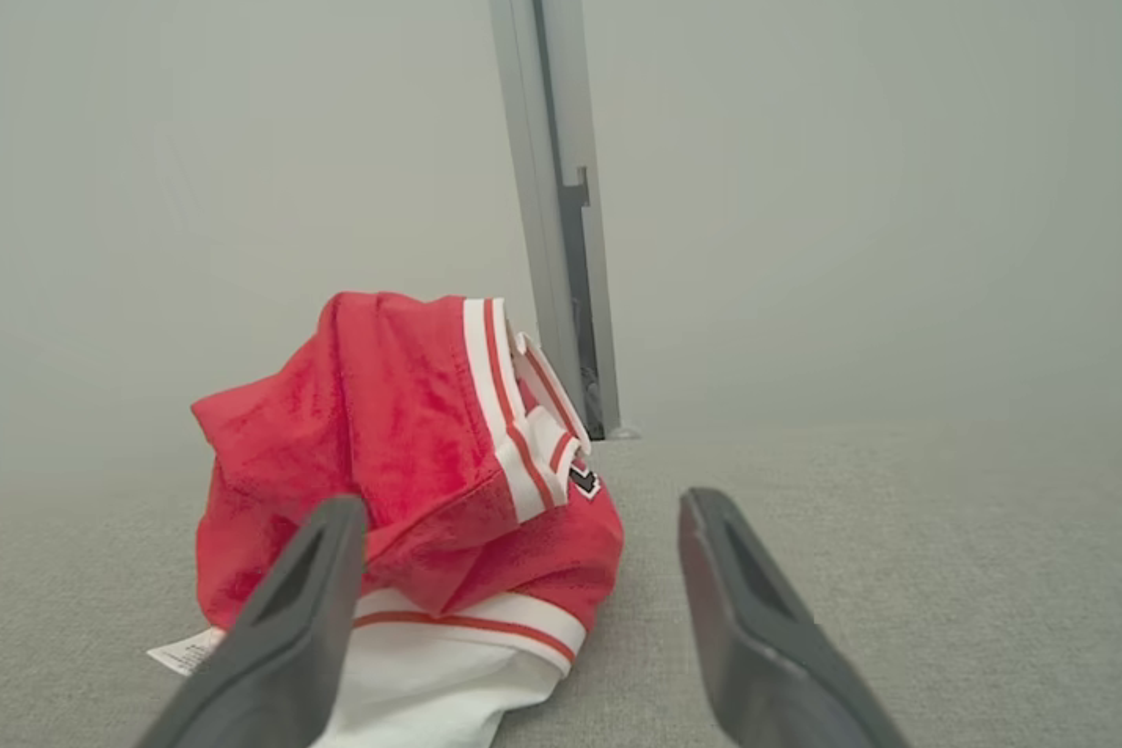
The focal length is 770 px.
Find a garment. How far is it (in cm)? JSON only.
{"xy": [436, 432], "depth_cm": 25.4}
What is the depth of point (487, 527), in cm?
22.9
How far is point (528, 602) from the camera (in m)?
0.25
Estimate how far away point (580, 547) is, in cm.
25.8
